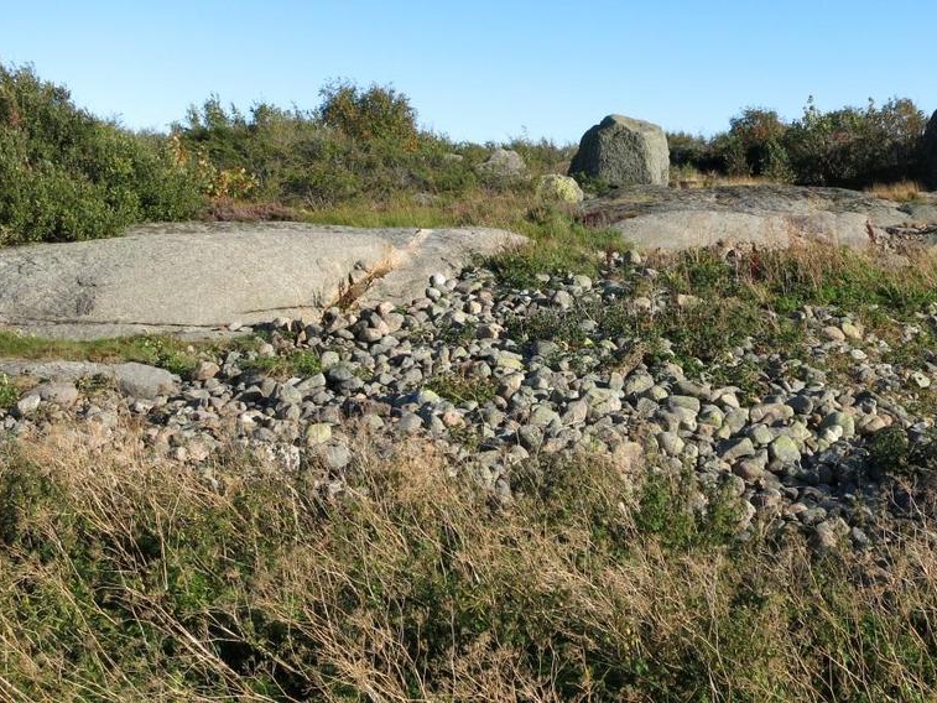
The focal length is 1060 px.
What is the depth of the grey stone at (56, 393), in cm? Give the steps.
Edges: (32, 391), (78, 391)
Actual size ≈ 36.8 cm
Apparent size = 78 - 32 = 46 px
Distance from the camera = focal length * actual size / apparent size = 1060 * 36.8 / 46 = 848.0 cm
